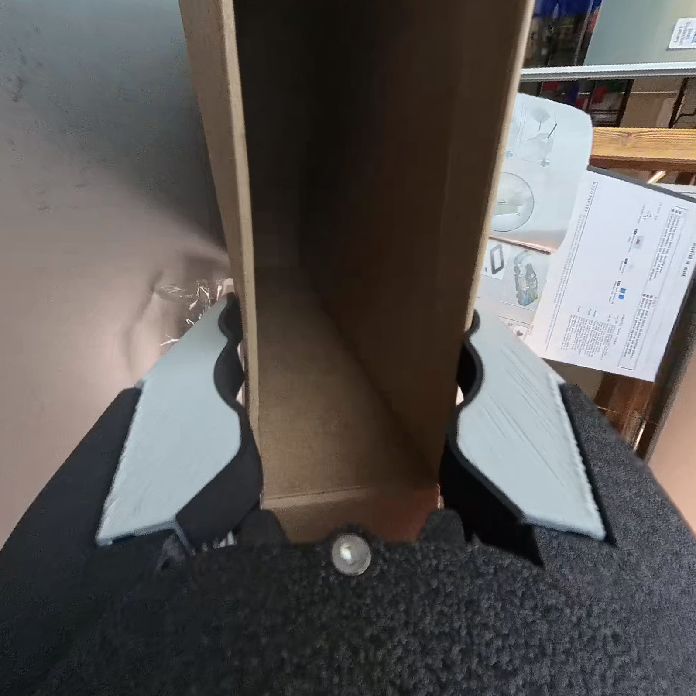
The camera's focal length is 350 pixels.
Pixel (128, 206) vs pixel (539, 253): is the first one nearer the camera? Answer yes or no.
Yes
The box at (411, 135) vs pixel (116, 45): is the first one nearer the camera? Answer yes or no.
Yes
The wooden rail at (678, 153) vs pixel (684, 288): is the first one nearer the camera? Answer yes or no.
No
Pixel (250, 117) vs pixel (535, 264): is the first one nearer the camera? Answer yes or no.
Yes
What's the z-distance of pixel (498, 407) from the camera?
8.2 cm
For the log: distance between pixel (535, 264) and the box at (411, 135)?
45.4 cm
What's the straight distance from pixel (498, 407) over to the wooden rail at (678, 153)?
279.9 cm
